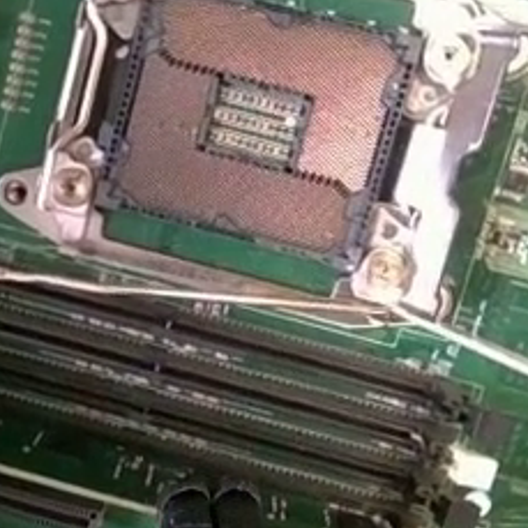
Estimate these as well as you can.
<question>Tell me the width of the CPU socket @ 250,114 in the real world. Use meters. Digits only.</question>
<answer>0.063</answer>
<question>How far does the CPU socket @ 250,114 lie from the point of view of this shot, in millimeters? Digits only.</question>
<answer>195</answer>
